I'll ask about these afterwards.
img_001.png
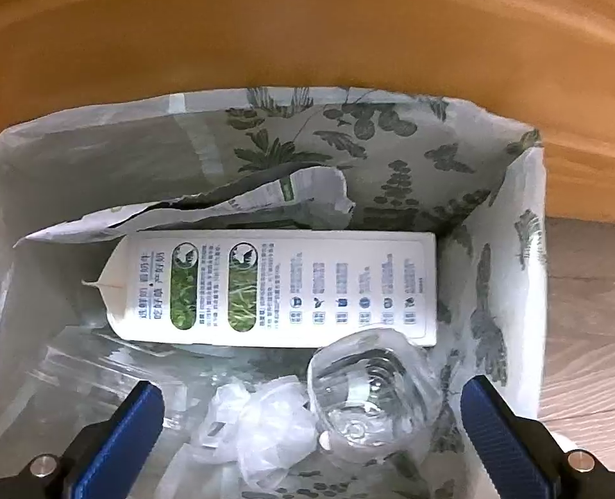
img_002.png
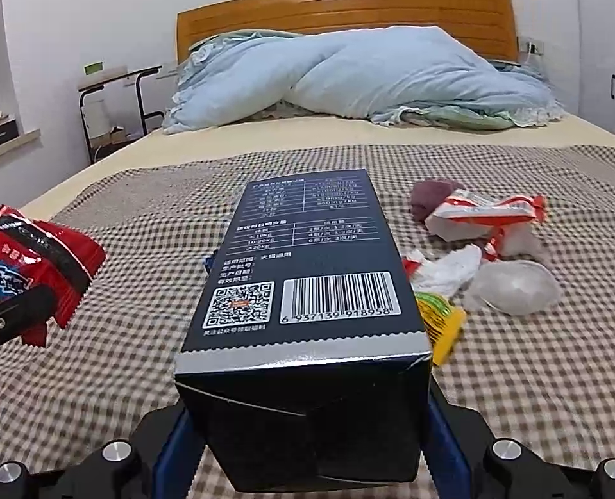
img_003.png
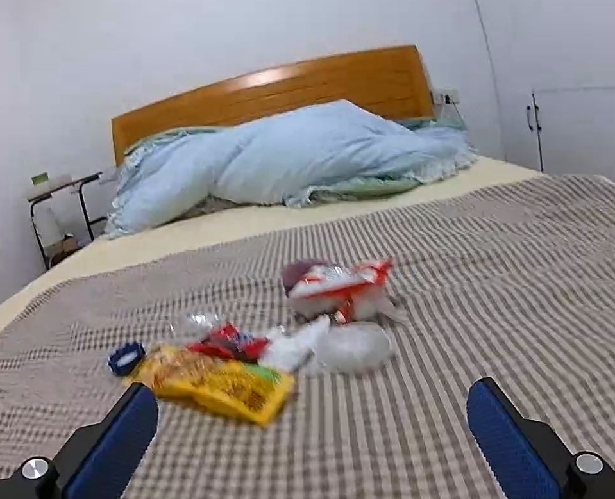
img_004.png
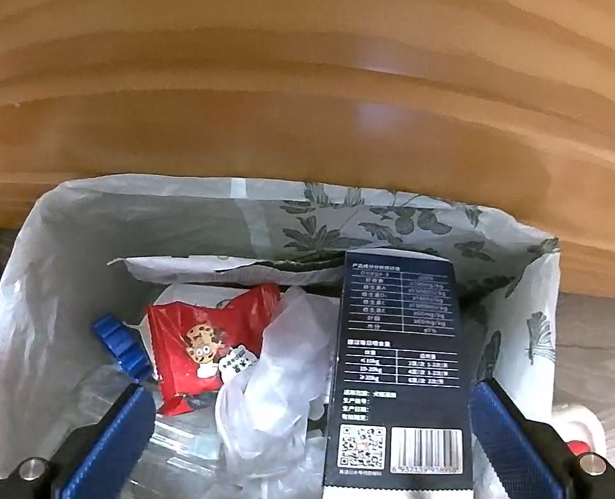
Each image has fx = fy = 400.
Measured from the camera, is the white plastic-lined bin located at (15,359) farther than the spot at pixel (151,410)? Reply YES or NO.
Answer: YES
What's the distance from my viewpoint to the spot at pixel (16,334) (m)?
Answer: 0.157
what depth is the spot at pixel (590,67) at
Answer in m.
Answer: 0.079
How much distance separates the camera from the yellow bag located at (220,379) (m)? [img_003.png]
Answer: 0.361
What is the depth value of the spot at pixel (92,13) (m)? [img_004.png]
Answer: 0.085
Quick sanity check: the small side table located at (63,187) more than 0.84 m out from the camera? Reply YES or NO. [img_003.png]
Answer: YES
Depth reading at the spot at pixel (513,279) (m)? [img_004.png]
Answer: 0.180
